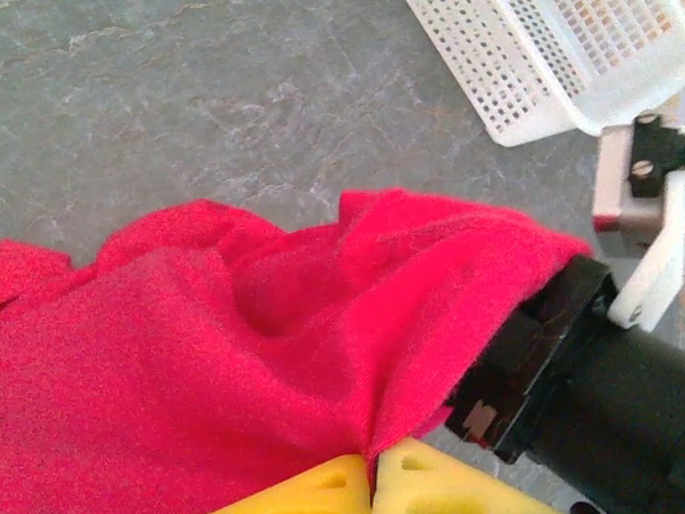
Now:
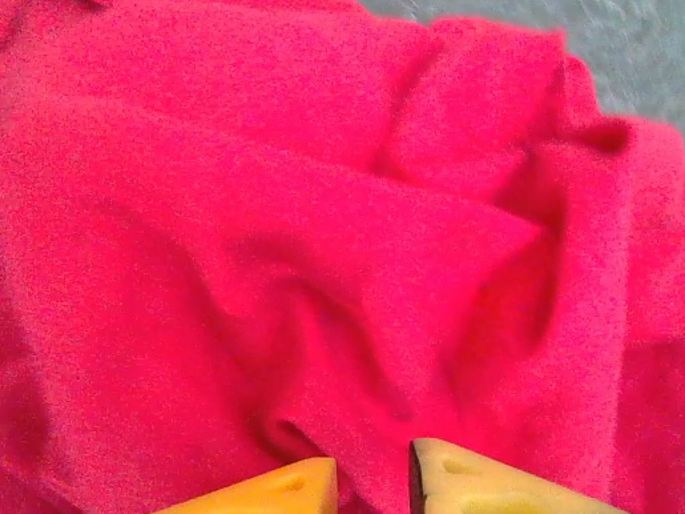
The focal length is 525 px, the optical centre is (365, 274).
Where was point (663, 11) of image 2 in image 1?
[302, 83]
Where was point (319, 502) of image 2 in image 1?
on the gripper
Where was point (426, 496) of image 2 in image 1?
on the gripper
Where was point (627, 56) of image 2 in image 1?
[273, 143]
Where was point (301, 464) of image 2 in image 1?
on the gripper
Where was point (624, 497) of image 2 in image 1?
out of view
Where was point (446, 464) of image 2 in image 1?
on the gripper
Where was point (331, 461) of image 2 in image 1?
on the gripper
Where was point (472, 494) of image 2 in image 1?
on the gripper
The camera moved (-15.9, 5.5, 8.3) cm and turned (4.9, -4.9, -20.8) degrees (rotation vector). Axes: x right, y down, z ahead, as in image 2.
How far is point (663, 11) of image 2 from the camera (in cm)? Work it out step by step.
In image 1: (302, 83)
Lens distortion: small
Without the rotation = (302, 83) rotated by (-4.9, 4.9, 20.8) degrees = (409, 130)
Disparity in x = 409 - 663 = -254 px
Pixels from centre = 409 - 365 = 44 px
Depth = (focal length * move right - pixels from centre * move ahead) / disparity = (525 * (-15.9) - 44 * 8.3) / (-254) = (-8347.5 - 365.2) / (-254) = -8712.7 / (-254) = 34.3 cm
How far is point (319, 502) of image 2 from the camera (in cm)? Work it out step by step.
In image 1: it moves with the camera, so can't triangulate
Depth by eye ~ 7.3 cm
